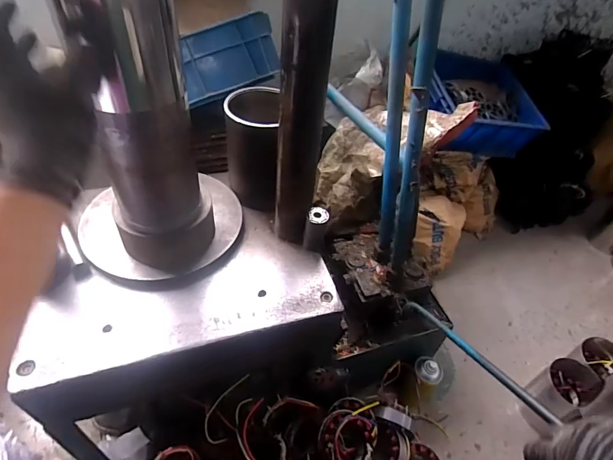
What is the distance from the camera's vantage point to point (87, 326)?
582 millimetres

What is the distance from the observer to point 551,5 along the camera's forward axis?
1292 mm

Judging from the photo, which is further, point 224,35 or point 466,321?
point 466,321

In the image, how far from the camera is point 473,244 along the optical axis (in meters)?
1.324

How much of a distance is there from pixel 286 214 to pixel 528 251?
1.053 m

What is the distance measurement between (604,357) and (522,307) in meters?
0.250

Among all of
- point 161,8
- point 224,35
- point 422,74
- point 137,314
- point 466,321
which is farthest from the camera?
point 466,321

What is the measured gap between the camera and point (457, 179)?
48.21 inches

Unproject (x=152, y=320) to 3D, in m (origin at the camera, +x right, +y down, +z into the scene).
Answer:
(-0.227, 0.134, 0.593)

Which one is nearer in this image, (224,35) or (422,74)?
(422,74)

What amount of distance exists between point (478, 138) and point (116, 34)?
1038 mm

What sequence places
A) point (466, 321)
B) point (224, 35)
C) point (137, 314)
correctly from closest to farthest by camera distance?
1. point (137, 314)
2. point (224, 35)
3. point (466, 321)

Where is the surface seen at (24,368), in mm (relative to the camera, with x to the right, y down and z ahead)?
(-366, 179, 526)

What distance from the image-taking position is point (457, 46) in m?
1.270

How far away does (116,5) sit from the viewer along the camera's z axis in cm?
39.8

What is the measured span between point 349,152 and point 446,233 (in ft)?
1.513

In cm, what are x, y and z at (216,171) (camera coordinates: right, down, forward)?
(-22.2, -14.5, 99.3)

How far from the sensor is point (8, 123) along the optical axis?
0.315 meters

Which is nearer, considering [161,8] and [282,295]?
[161,8]

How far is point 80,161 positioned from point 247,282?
1.202 feet

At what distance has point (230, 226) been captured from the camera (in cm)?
70.1

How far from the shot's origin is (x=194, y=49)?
0.747 metres

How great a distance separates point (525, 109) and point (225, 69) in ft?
3.288
